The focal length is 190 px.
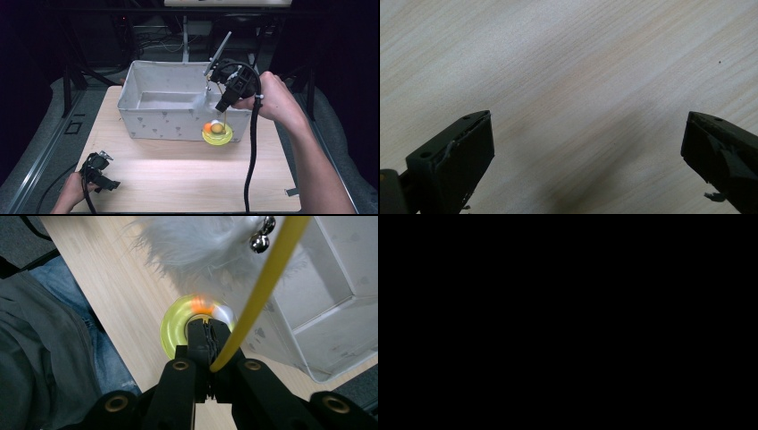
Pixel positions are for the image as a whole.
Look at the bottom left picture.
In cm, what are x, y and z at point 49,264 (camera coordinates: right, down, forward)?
(-33.5, -14.0, 46.3)

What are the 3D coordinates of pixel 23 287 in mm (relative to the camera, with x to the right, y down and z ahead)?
(-371, -79, 432)

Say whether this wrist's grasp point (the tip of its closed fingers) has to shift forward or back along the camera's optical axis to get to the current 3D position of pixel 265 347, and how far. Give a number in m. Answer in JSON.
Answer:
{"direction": "forward", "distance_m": 0.228}

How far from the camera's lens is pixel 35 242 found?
41.10 inches

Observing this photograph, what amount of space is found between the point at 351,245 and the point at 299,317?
0.177 metres

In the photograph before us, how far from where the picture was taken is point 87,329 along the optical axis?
441 millimetres

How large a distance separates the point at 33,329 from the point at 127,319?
0.190 metres

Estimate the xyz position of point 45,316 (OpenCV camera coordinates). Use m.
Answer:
(-0.297, -0.013, 0.398)

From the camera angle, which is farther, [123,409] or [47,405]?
[47,405]

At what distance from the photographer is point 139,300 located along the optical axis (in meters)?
0.428

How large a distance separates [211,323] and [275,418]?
83mm

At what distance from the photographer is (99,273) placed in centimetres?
42.5

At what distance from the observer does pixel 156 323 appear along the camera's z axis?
43.0 cm

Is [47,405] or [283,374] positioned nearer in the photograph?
[47,405]

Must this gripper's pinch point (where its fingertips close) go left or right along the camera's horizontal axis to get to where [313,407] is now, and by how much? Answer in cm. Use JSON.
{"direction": "right", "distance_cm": 2.9}

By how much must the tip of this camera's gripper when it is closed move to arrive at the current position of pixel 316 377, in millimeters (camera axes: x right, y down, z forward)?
(156, 65, 137)

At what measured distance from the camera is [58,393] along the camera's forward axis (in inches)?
16.75

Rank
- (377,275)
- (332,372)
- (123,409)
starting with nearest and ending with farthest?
(123,409), (332,372), (377,275)

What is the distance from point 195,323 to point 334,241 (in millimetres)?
469

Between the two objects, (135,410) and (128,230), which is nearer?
(135,410)

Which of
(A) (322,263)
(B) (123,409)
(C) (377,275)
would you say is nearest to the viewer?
(B) (123,409)

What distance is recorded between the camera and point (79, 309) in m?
0.471

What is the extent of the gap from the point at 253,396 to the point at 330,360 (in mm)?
288

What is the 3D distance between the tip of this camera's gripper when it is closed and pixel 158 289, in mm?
336

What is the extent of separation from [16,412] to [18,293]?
0.243 m

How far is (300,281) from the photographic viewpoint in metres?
0.435

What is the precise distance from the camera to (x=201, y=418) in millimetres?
433
